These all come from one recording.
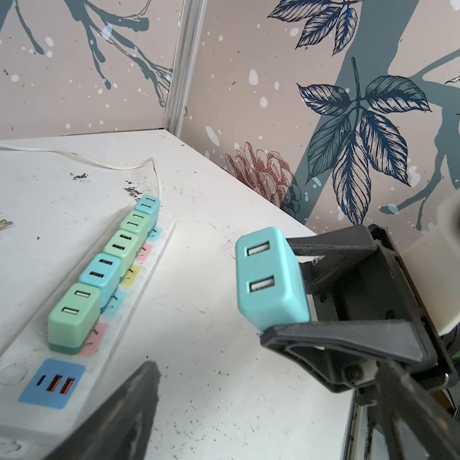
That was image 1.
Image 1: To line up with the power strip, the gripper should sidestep left.
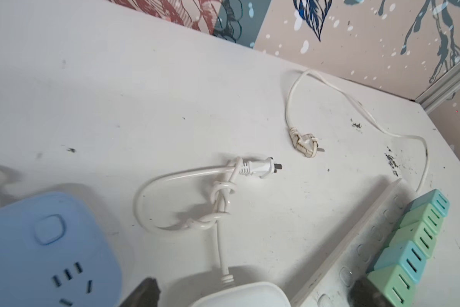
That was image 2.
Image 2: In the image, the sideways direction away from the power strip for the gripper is left.
